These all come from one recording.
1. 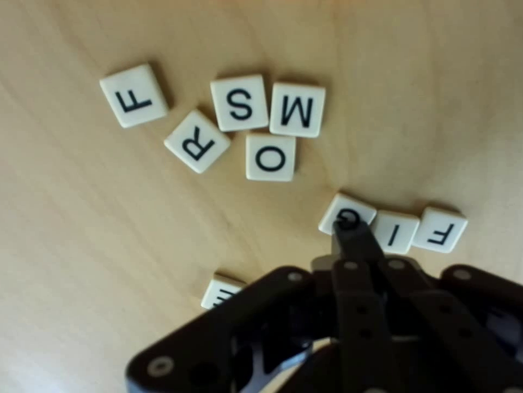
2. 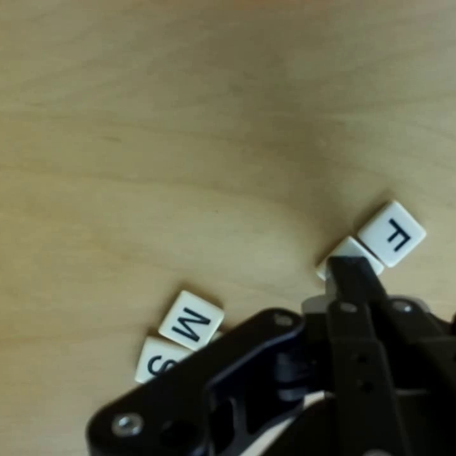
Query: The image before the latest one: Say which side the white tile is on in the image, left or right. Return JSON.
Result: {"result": "left"}
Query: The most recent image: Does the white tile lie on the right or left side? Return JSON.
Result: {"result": "right"}
